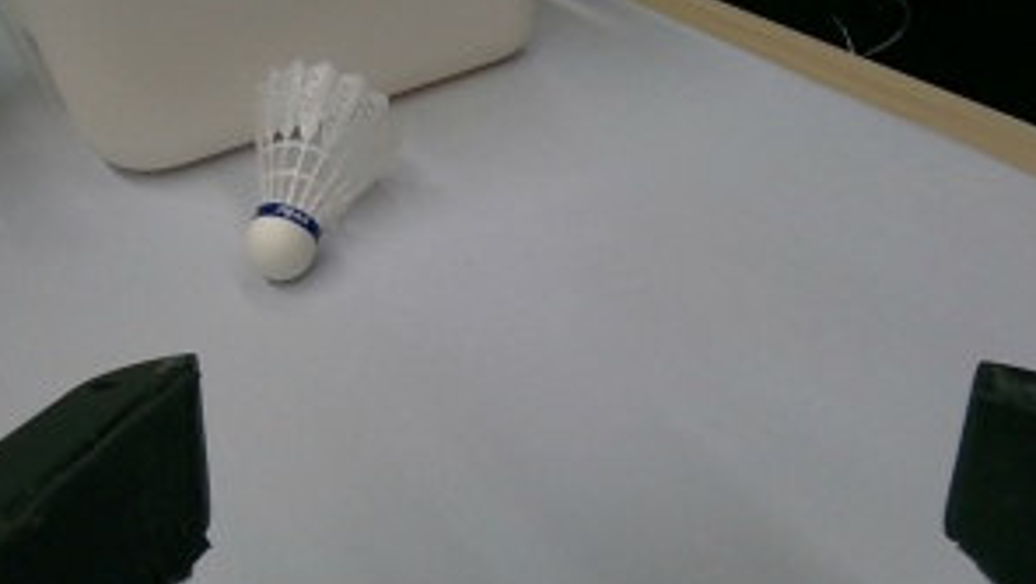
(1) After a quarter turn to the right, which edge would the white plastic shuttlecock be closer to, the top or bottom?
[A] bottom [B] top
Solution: [B] top
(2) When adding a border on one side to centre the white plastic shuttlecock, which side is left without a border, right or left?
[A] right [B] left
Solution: [A] right
